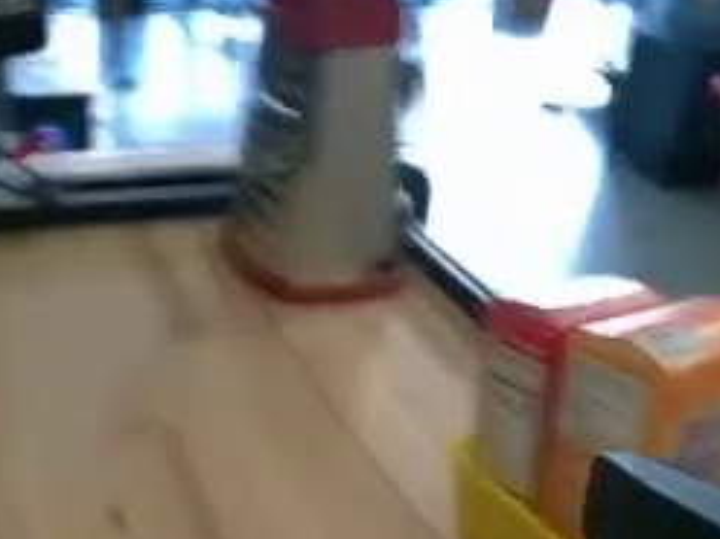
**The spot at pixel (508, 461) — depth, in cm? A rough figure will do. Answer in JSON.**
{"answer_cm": 42}

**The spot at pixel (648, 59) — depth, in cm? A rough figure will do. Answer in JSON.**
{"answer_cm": 356}

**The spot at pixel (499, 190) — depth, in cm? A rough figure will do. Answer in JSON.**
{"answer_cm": 341}

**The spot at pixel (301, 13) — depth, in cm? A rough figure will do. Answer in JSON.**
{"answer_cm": 63}

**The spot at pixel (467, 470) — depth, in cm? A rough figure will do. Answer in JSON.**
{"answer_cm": 43}

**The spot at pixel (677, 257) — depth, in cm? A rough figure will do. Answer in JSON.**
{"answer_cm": 300}

